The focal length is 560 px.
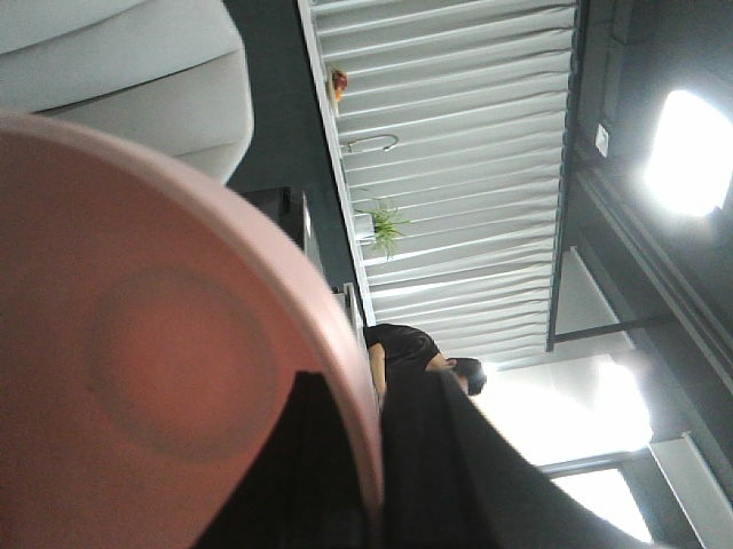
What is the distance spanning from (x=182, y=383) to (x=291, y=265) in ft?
0.254

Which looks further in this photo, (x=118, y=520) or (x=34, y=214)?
(x=118, y=520)

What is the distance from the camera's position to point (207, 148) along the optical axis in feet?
3.720

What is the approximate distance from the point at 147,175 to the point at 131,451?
0.323ft

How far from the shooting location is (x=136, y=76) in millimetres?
1043

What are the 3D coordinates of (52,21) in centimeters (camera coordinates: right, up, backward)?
(-50.7, 38.4, -89.8)

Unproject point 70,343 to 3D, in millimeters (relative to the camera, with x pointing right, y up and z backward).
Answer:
(-82, -22, -155)

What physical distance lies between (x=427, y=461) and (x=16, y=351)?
4.75 inches

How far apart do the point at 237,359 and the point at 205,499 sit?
0.126ft

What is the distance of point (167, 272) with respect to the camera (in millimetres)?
150

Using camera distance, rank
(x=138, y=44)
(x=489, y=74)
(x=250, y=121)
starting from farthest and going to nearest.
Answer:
(x=489, y=74) > (x=250, y=121) > (x=138, y=44)

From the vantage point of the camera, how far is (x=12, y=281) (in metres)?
0.142

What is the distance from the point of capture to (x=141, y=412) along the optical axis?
15.9 cm

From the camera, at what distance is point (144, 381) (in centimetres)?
15.9

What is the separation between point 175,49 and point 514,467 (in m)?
1.109

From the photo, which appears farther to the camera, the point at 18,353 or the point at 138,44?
the point at 138,44

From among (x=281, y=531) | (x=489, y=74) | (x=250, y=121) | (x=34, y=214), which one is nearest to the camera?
(x=281, y=531)

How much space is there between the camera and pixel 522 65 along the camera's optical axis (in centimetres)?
303.3

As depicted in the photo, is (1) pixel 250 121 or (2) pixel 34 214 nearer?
(2) pixel 34 214

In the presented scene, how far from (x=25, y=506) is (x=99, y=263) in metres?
0.066

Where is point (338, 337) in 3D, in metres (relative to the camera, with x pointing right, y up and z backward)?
(-0.005, -0.013, -0.093)

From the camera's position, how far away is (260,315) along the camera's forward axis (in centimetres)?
14.8

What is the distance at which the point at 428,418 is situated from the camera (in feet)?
0.309
